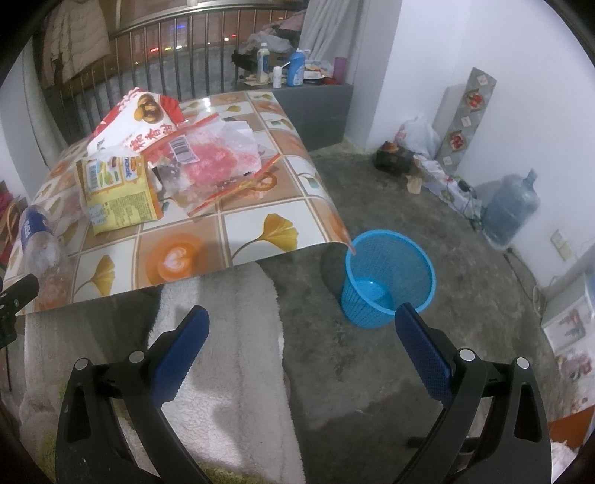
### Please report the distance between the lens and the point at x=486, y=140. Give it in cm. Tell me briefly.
About 96.0 cm.

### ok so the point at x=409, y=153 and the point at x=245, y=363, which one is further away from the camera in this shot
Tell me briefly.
Farther: the point at x=409, y=153

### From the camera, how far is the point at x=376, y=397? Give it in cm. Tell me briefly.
56.3 cm or so.

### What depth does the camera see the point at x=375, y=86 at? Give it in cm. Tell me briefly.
It's about 102.9 cm away.

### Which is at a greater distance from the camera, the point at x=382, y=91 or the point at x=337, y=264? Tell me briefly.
My answer is the point at x=382, y=91.

